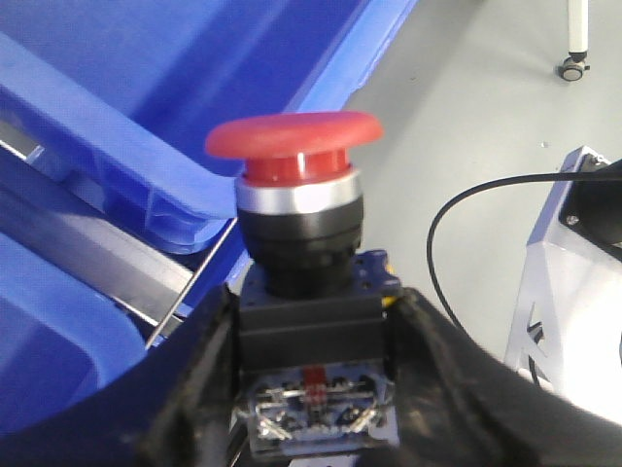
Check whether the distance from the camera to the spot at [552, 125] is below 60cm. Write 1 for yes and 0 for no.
0

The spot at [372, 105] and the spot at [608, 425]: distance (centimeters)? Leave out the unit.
130.3

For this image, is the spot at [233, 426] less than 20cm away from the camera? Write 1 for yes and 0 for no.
1

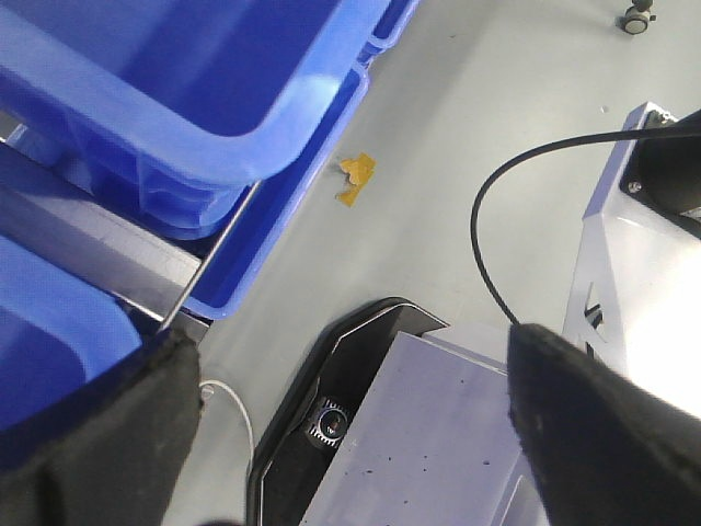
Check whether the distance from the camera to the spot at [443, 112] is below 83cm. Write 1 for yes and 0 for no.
0

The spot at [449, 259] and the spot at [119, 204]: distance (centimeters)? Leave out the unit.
94.7

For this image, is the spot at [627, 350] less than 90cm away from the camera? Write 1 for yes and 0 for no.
1

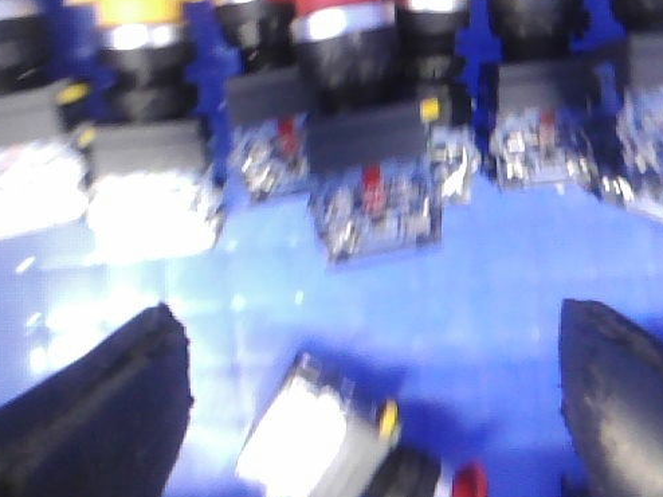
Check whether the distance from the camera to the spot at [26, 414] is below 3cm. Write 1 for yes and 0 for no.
0

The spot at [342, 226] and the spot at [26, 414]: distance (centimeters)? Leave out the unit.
11.0

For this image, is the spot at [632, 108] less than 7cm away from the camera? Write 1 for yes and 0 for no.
0

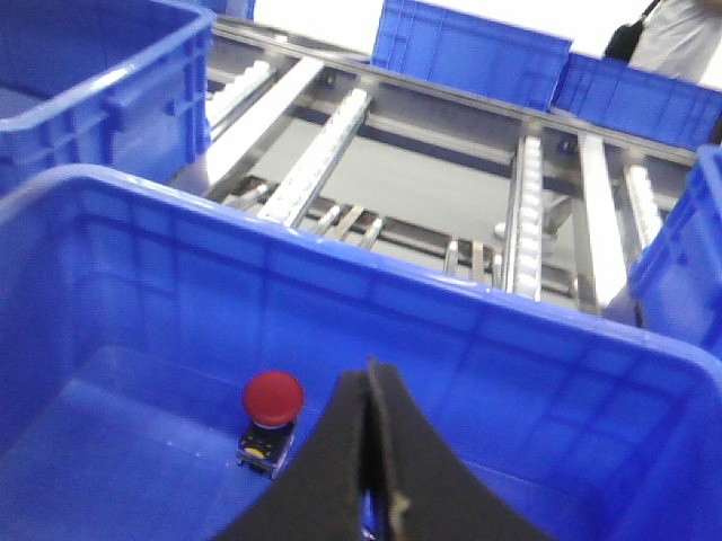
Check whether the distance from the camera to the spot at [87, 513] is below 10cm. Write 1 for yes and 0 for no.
0

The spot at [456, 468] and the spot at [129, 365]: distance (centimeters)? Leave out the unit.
40.9

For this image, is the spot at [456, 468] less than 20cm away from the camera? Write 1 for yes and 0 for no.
1

